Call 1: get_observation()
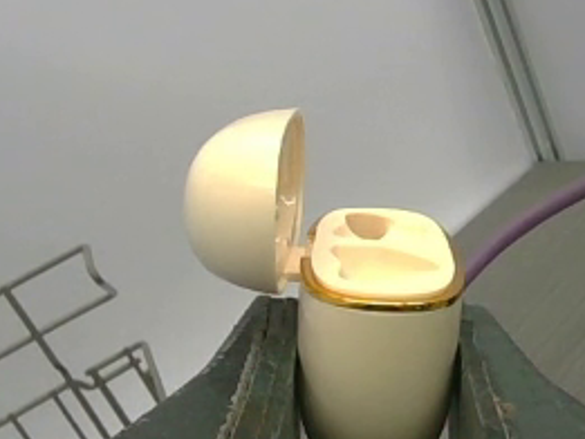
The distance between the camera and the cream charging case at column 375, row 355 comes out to 4 inches.
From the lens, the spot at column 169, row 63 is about 32 inches away.
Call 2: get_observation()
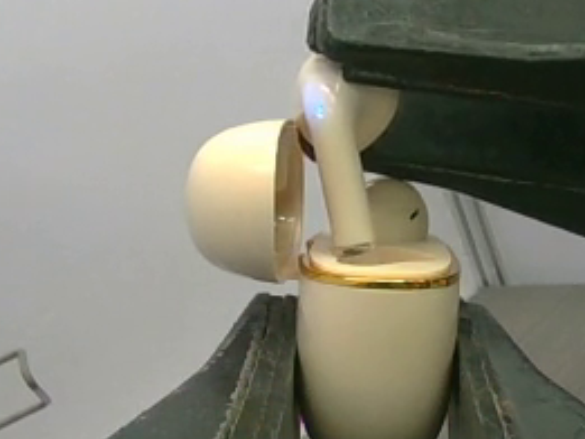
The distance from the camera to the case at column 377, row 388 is 4 inches.
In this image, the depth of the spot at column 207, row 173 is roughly 5 inches.
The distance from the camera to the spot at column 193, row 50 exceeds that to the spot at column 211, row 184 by 30 inches.
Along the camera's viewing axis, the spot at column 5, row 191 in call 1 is 29 inches out.
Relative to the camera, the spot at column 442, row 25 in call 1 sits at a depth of 39 inches.
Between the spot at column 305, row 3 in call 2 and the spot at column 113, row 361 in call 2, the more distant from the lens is the spot at column 305, row 3 in call 2.
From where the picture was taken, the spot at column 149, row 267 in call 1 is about 32 inches away.
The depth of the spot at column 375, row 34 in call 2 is 5 inches.
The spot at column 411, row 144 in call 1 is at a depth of 39 inches.
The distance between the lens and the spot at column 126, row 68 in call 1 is 31 inches.
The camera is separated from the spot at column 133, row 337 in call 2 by 32 inches.
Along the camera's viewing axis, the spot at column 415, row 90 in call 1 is 39 inches out.
